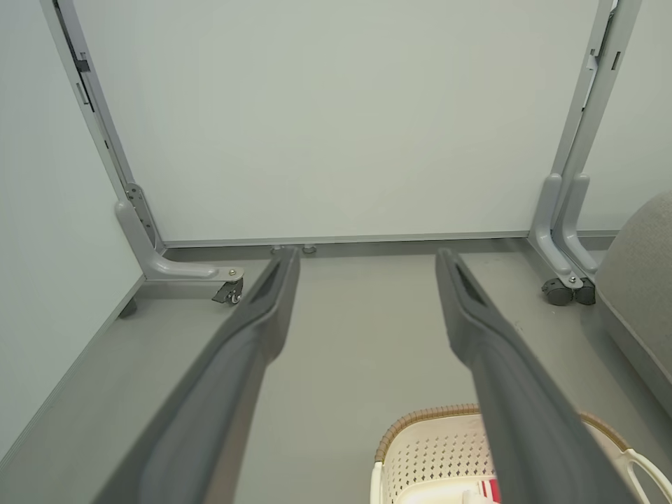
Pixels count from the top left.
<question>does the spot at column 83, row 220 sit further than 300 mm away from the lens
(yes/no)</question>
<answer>Yes.</answer>
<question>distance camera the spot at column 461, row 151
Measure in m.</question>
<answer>Looks like 0.727 m.</answer>
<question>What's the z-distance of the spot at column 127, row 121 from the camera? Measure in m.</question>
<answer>I'd say 0.699 m.</answer>
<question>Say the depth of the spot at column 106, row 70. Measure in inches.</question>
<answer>I'd say 25.3 in.</answer>
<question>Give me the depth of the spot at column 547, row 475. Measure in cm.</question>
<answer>Roughly 5.1 cm.</answer>
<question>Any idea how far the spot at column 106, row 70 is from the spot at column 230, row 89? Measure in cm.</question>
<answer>Somewhere around 23.1 cm.</answer>
